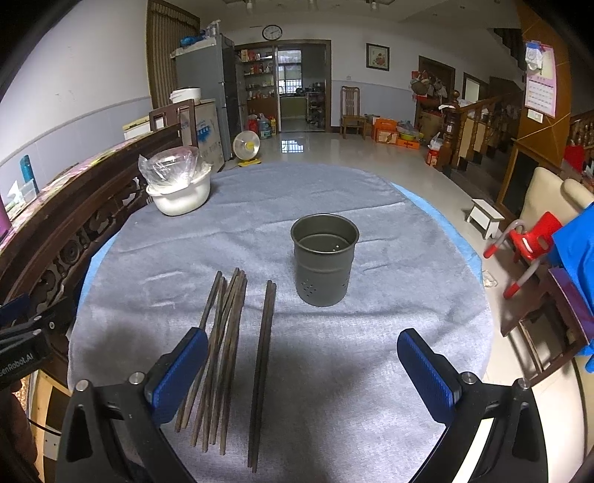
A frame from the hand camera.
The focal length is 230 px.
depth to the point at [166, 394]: 0.06 meters
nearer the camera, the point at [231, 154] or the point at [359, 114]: The point at [231, 154]
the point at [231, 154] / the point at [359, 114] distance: 2.75 meters
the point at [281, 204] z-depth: 0.52 meters
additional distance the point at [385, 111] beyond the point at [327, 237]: 3.36 meters
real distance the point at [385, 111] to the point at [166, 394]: 5.07 meters
